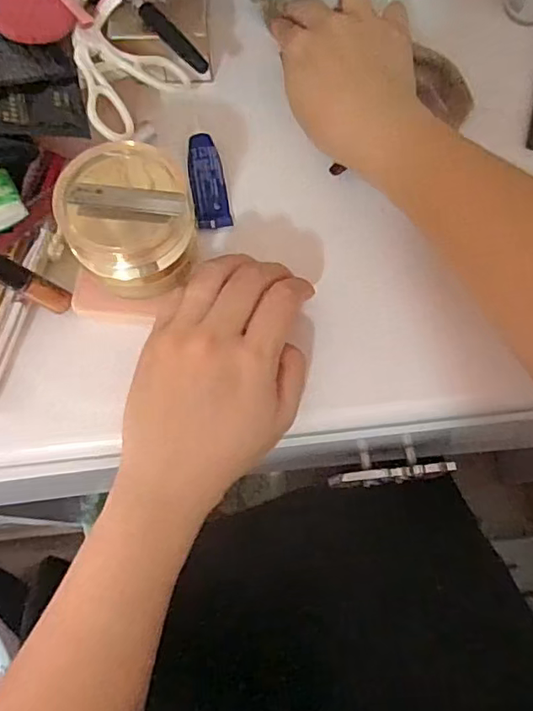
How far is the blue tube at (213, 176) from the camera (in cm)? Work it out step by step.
Edge pixels: (198, 134), (216, 231)
Physical span ≈ 6.4 cm
Span in pixels = sqrt((216 - 198)^2 + (231 - 134)^2) = 99 px
Focal length ≈ 570 px
Distance from the camera = focal length * physical span / span in pixels = 570 * 6.4 / 99 = 36.8 cm
